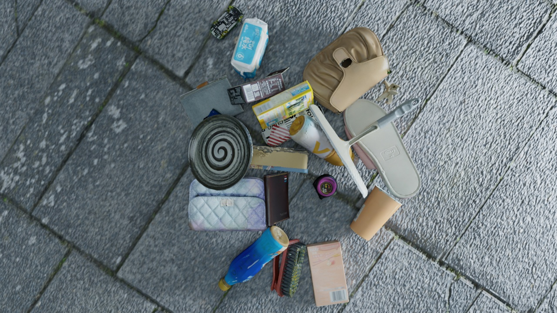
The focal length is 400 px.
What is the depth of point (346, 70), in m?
0.90
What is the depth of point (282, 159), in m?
0.94
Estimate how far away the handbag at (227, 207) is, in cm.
98.0
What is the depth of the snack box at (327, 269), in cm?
101.0
